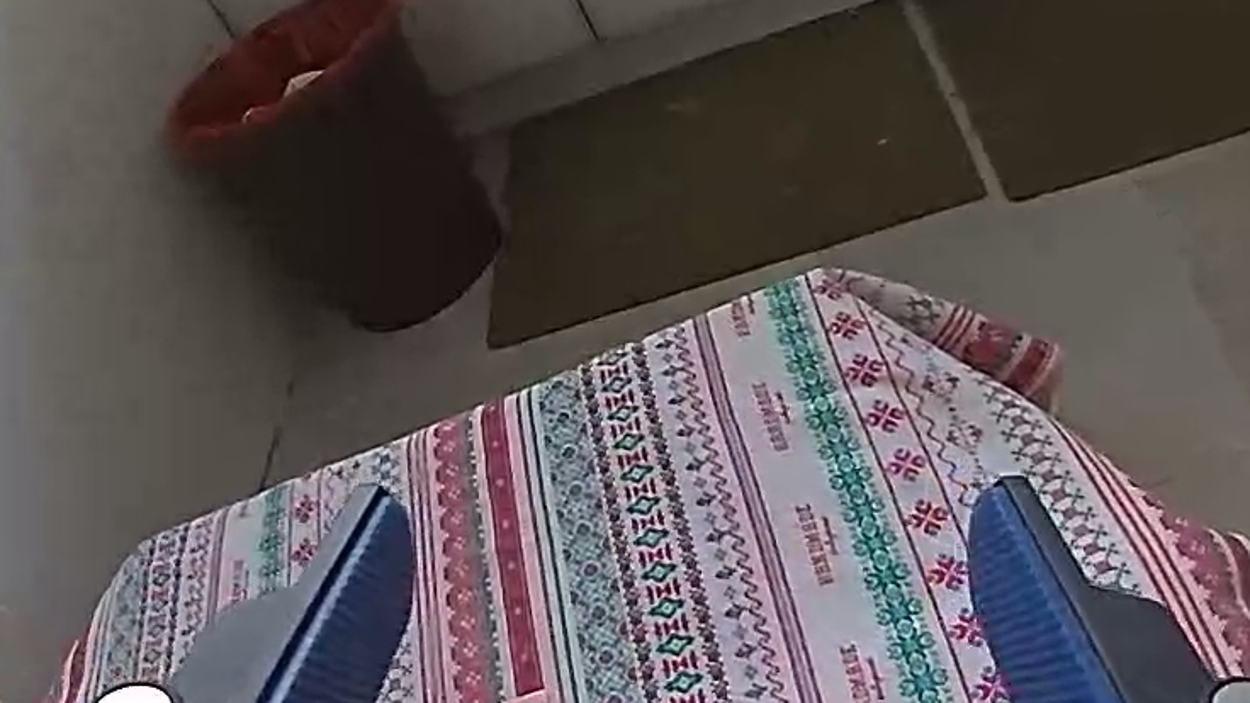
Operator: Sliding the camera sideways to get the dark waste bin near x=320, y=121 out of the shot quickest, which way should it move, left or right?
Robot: Right.
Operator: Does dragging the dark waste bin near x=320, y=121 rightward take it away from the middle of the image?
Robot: No.
